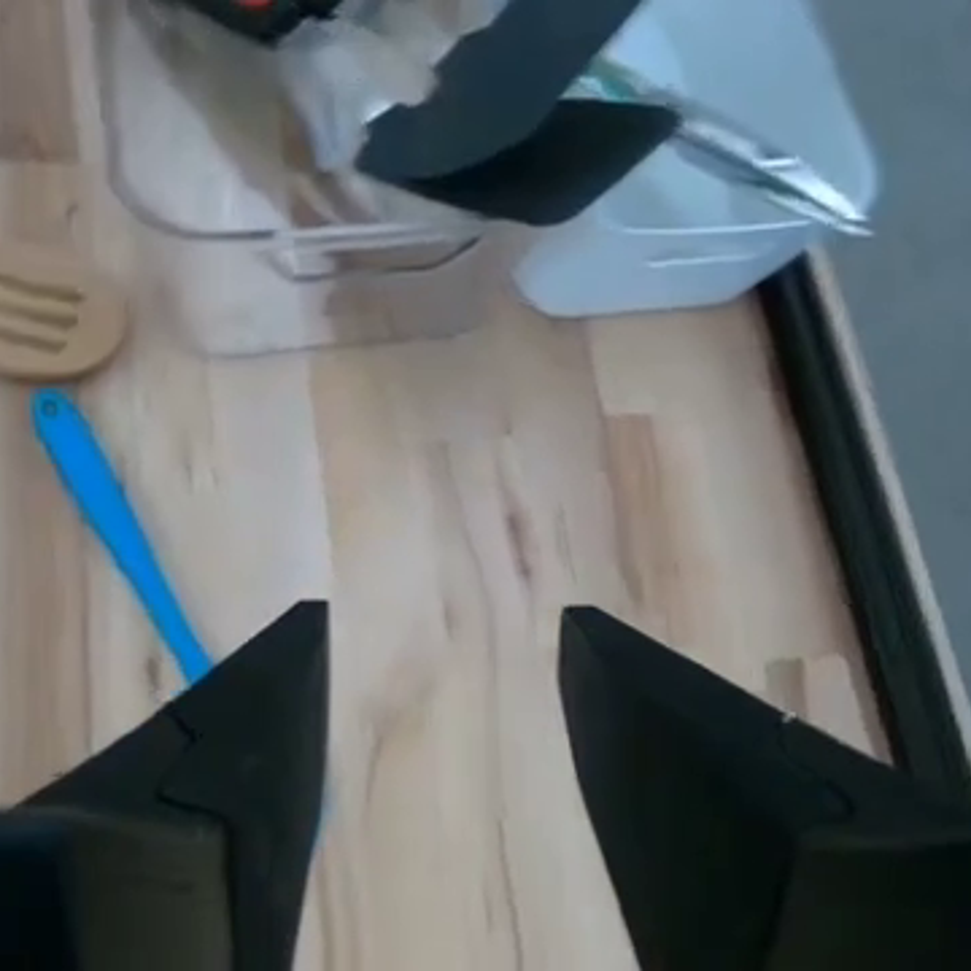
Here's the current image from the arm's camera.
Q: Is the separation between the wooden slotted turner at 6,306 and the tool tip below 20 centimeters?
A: no
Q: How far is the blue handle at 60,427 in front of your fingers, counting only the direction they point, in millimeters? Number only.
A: 239
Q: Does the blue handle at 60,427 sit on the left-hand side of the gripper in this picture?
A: yes
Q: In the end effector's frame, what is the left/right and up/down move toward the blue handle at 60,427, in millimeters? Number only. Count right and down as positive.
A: -132, 44
